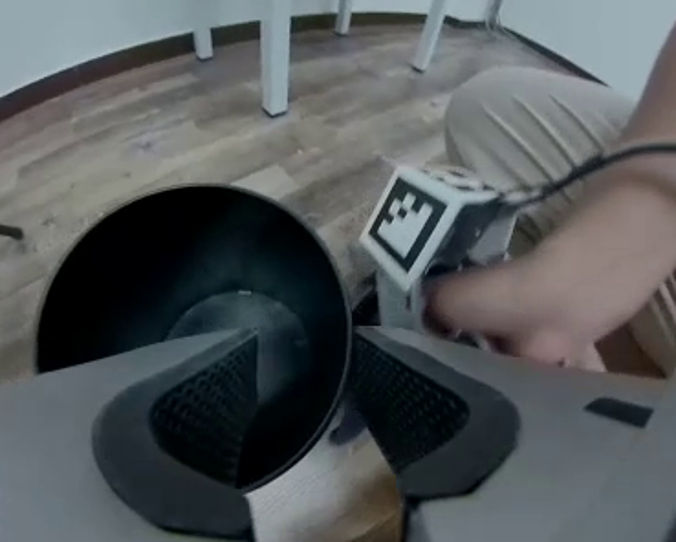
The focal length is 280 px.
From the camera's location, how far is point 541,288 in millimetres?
126

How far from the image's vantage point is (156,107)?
60.0cm

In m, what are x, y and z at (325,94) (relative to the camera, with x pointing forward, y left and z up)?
(0.735, 0.031, 0.540)

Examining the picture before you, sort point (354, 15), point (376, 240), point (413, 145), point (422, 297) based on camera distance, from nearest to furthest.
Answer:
point (422, 297) < point (376, 240) < point (413, 145) < point (354, 15)

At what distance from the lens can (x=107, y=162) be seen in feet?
1.60

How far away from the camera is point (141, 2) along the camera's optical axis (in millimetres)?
511

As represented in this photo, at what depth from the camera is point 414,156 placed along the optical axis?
0.65 metres

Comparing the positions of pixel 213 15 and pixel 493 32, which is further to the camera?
pixel 493 32

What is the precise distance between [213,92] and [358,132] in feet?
1.54

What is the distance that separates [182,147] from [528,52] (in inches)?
100.64

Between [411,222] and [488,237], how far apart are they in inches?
2.98

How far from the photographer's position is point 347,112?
70.0cm

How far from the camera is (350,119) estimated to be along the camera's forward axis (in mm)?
686

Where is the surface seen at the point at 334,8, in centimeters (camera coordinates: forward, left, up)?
(99.3, -1.4, 130.4)

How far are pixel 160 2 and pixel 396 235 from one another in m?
1.16

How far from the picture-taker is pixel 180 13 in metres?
0.63

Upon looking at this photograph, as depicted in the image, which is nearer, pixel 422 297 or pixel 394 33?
pixel 422 297

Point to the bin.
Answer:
(187, 275)
